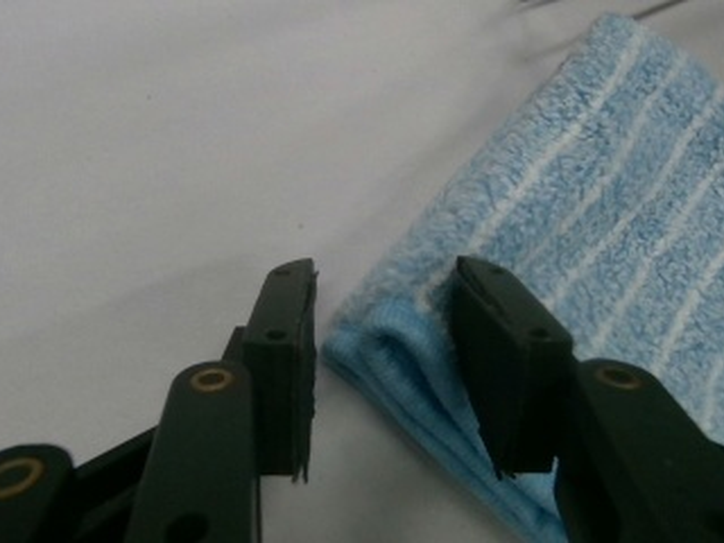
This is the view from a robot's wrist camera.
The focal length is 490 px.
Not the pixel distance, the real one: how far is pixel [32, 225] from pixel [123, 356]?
3.7 cm
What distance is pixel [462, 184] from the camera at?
10.7 cm
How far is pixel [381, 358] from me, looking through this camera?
8.7 cm
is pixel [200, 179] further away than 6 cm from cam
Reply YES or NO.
YES
